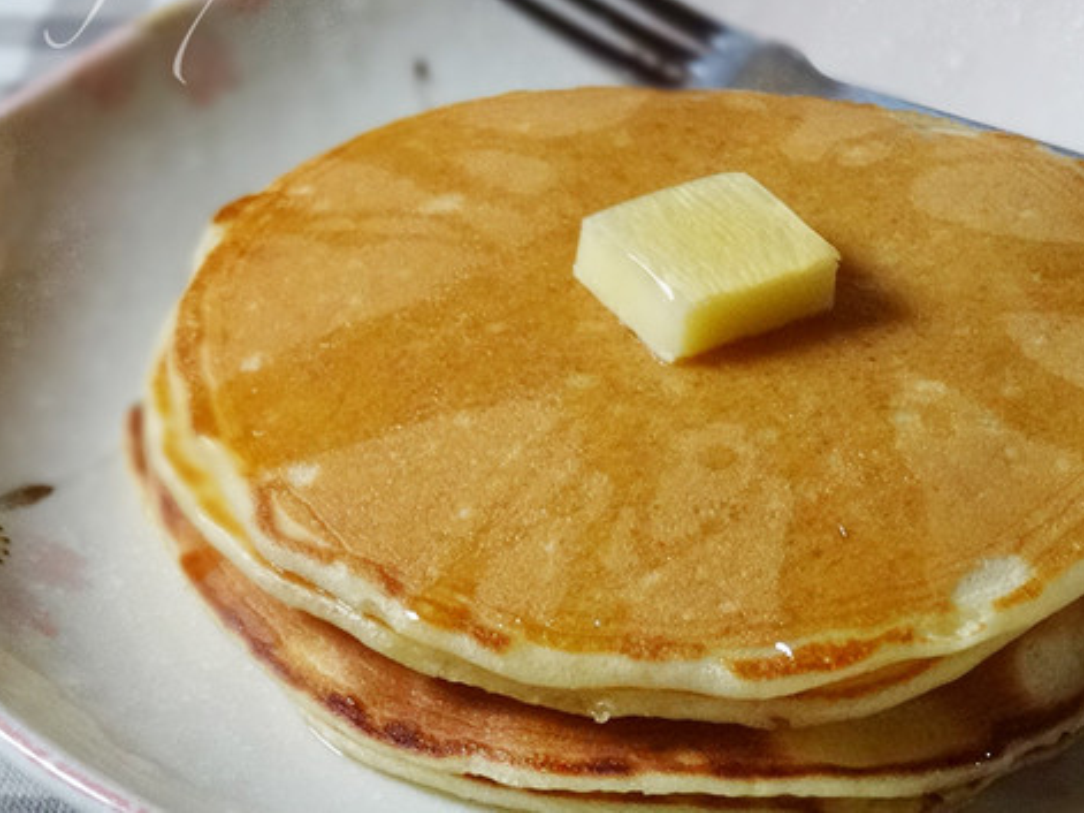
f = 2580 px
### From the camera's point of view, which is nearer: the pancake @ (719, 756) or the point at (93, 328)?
the pancake @ (719, 756)

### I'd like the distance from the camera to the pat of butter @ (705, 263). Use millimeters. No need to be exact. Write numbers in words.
two hundred ninety-six millimetres

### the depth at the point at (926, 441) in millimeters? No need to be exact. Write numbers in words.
two hundred eighty-seven millimetres

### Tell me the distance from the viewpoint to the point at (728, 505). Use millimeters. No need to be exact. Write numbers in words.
two hundred eighty-three millimetres

